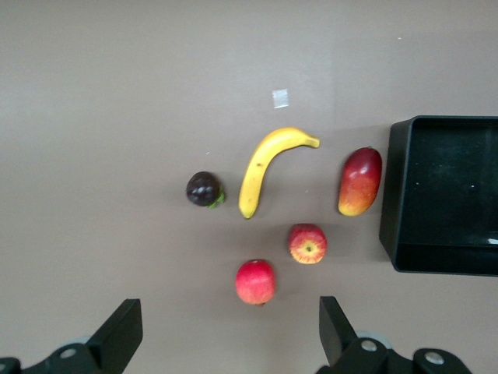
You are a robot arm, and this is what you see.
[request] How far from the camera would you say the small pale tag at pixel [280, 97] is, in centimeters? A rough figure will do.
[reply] 52 cm.
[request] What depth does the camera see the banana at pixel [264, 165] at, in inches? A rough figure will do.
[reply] 20 in.
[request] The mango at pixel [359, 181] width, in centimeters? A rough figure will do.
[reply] 6 cm.
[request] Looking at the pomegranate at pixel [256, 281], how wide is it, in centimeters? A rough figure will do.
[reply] 7 cm.
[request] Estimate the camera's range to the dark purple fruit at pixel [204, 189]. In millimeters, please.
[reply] 516 mm.
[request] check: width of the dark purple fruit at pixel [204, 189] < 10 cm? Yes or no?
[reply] Yes.
